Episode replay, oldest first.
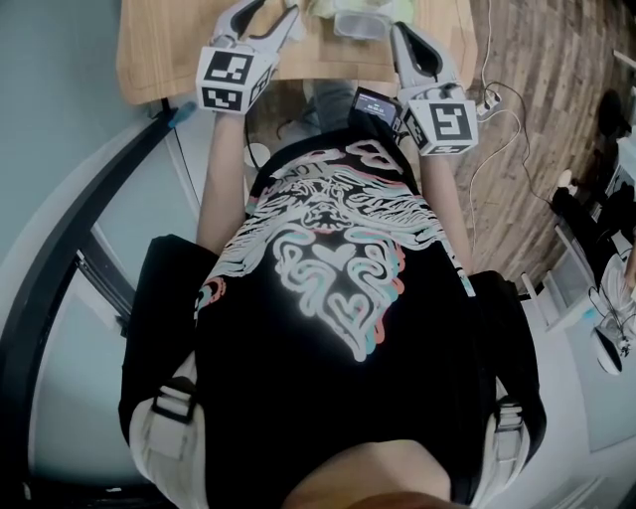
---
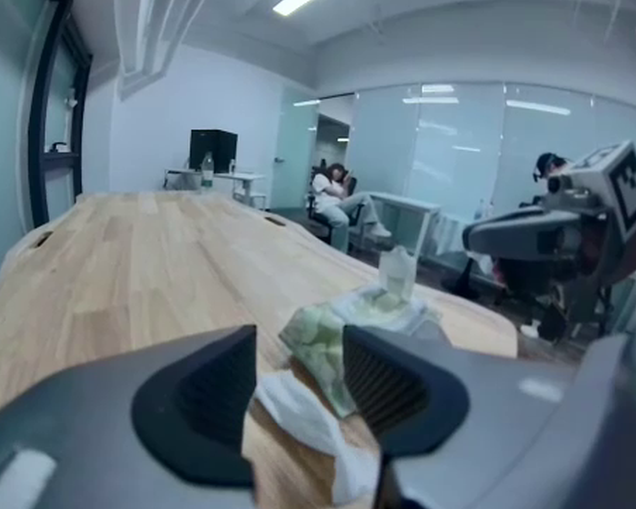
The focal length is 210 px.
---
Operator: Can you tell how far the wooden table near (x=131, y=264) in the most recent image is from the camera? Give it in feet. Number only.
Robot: 1.0
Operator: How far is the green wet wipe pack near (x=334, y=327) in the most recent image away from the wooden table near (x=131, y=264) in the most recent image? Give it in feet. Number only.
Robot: 1.2
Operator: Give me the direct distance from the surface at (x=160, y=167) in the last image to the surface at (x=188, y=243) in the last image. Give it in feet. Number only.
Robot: 9.3
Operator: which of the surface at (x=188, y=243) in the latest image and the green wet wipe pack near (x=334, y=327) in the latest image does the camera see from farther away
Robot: surface at (x=188, y=243) in the latest image
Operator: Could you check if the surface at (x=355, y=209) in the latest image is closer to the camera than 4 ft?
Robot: No
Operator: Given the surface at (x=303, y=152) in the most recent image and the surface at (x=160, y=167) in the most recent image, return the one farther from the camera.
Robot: surface at (x=303, y=152) in the most recent image
